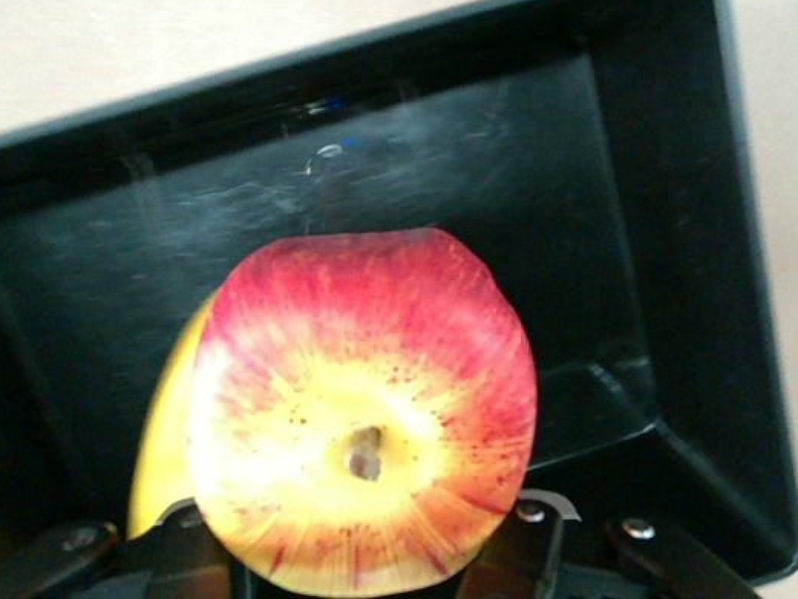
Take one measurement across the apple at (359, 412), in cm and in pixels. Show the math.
Actual size ≈ 5.9 cm
Edges: (189, 412), (535, 412)
Size in the image = 535 − 189 = 346 px
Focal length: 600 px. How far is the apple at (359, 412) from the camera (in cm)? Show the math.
Depth = focal length × actual size ÷ size in the image = 600 × 5.9 ÷ 346 = 10.2 cm
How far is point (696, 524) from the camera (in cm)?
26.8
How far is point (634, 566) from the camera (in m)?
0.097
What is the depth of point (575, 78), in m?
0.287
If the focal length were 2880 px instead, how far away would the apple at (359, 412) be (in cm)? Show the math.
Depth = focal length × actual size ÷ size in the image = 2880 × 5.9 ÷ 346 = 49.1 cm
